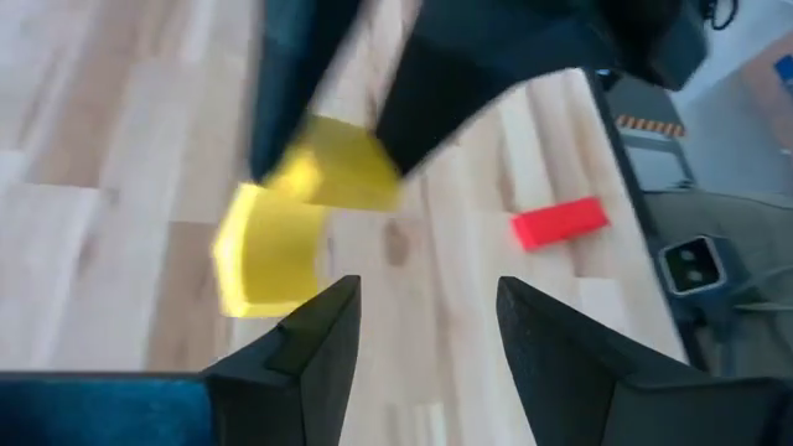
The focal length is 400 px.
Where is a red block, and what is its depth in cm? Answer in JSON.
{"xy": [554, 223], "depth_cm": 34.0}
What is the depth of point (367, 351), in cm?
26.1
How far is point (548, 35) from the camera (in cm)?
9.6
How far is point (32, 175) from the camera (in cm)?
24.4
